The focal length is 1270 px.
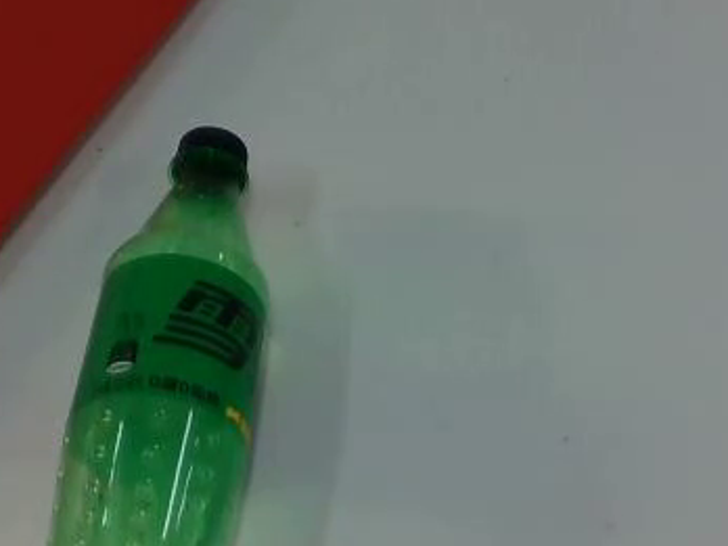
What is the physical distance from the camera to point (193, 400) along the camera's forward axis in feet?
1.34

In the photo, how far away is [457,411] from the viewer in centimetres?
46.9

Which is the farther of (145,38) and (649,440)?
(145,38)

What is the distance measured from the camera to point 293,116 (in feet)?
1.89

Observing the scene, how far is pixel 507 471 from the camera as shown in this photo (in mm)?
452

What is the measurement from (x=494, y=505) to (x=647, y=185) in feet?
0.57

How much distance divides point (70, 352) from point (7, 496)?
2.57 inches

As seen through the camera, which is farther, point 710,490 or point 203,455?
point 710,490

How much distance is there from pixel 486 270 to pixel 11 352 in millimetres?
189

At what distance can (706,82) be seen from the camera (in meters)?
0.59

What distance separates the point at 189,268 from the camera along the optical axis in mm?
441

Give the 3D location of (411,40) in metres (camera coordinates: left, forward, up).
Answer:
(-0.022, 0.610, 0.111)

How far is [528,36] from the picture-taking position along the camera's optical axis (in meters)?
0.61

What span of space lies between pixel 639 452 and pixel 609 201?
0.12 meters

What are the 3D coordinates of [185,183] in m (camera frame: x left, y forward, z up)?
(0.070, 0.499, 0.035)

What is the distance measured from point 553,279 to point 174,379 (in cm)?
17.3

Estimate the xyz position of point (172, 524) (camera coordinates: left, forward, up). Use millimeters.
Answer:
(58, 384, -76)

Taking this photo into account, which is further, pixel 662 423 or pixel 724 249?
pixel 724 249

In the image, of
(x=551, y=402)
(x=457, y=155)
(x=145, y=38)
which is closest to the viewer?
(x=551, y=402)

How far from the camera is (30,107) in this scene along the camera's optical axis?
22.76 inches

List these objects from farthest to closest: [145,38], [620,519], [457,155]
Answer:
[145,38]
[457,155]
[620,519]

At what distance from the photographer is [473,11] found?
0.62 m

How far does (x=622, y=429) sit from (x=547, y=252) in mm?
90
